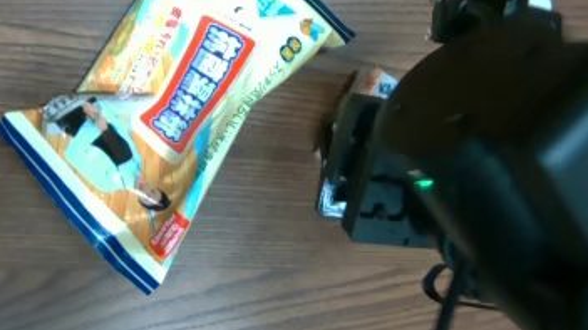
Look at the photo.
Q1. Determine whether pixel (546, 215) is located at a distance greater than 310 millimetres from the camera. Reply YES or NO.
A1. NO.

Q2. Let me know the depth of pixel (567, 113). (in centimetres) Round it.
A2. Depth: 13 centimetres.

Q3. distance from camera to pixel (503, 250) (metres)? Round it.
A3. Its depth is about 0.15 metres.

